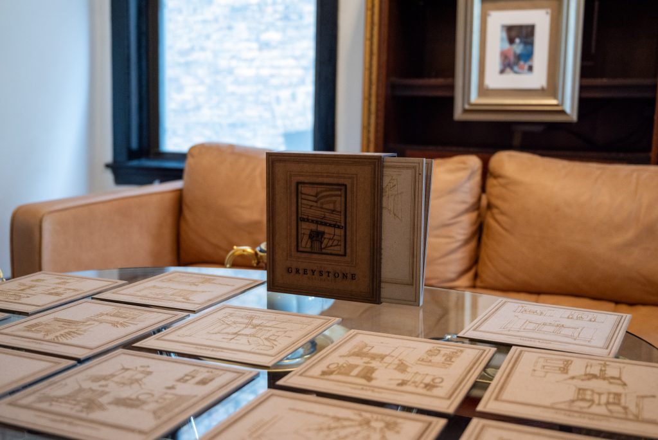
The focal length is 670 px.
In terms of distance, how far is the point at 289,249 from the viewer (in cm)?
108

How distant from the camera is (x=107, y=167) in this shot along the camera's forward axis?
329cm

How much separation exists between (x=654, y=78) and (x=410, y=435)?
206cm

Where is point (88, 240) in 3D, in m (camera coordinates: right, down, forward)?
(-0.72, 0.06, 2.01)

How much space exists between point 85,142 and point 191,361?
271 centimetres

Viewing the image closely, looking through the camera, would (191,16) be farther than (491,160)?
Yes

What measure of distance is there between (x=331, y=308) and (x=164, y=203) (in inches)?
57.8

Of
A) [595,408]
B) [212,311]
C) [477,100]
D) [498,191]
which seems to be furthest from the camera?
[477,100]

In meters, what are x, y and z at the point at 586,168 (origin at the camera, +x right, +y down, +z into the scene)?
(0.77, -0.15, 2.01)

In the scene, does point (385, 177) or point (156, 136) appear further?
point (156, 136)

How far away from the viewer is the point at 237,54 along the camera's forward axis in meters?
3.15

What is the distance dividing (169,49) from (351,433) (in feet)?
9.71

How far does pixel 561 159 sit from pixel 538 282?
53cm

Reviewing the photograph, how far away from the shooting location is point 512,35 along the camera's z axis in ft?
7.98

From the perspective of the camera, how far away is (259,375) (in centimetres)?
74

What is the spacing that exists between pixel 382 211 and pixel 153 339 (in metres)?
0.39

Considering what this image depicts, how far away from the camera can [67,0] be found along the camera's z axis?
3053 mm

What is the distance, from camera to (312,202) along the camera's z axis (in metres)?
1.06

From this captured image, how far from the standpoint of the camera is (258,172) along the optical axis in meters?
2.36

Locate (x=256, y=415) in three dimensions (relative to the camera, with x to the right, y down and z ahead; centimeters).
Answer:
(-7, 18, 63)

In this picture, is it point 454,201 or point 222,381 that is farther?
point 454,201

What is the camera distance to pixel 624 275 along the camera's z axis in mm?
1856

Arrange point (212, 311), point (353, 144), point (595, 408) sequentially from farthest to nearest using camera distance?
1. point (353, 144)
2. point (212, 311)
3. point (595, 408)
